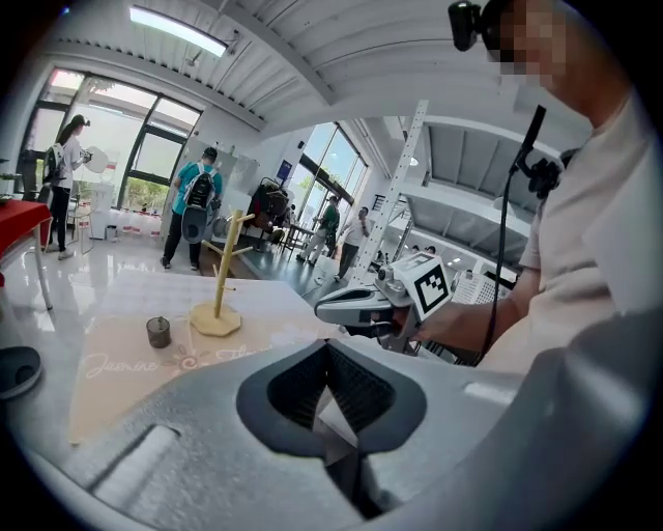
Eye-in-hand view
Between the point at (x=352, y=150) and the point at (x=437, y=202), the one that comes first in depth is the point at (x=437, y=202).
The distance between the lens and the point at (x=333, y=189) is 494 cm.
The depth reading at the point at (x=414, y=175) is 460 cm.
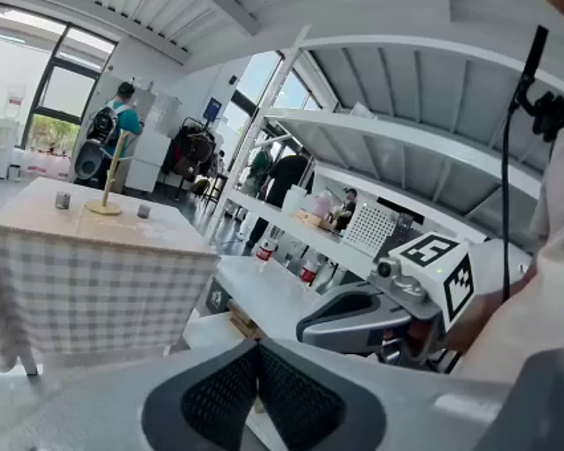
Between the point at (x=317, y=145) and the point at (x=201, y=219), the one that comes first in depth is the point at (x=317, y=145).
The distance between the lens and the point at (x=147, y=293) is 64 cm.
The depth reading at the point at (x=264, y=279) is 103 cm.
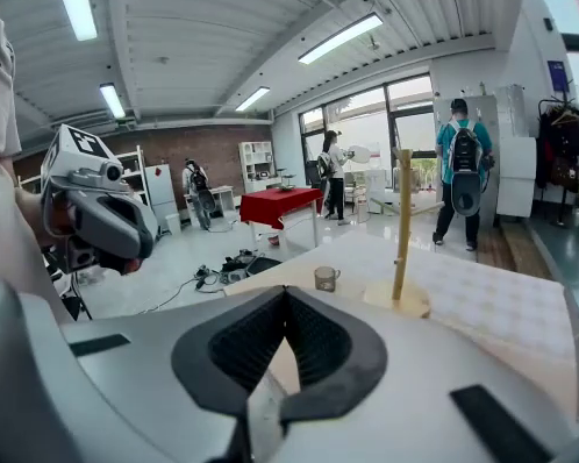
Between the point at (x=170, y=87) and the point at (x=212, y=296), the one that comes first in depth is the point at (x=212, y=296).
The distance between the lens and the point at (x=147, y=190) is 311 cm.
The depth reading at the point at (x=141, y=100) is 222 cm.
